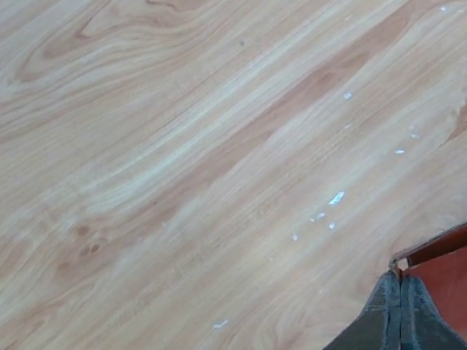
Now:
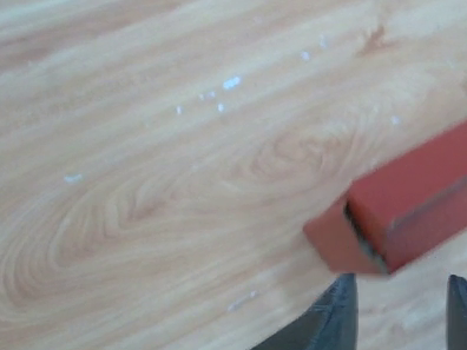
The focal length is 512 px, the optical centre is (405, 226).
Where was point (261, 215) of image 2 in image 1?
hidden
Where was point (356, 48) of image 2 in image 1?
[448, 130]
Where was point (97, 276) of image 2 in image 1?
out of view
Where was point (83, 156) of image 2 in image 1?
[224, 301]
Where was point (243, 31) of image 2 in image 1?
[336, 141]
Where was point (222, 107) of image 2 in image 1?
[333, 226]
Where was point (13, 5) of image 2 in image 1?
[139, 172]
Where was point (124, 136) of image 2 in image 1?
[254, 274]
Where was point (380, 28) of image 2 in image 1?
out of view
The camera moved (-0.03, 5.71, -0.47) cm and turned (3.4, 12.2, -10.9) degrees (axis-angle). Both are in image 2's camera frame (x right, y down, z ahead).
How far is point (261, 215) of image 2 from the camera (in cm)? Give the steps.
Same point in image 1: hidden, so can't triangulate
Depth ≈ 22.5 cm
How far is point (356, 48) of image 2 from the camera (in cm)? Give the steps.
Same point in image 1: (448, 130)
Lens distortion: small
Without the rotation = (448, 130) rotated by (-3.4, -12.2, 10.9) degrees = (354, 160)
Parallax in y = 160 − 48 = 112 px
Pixels from centre = 160 − 226 = -66 px
Depth = (focal length × move down − pixels from centre × move ahead) / parallax = (512 × 5.71 − (-66) × (-0.47)) / 112 = (2923.52 − 31.02) / 112 = 2892.5 / 112 = 25.8 cm
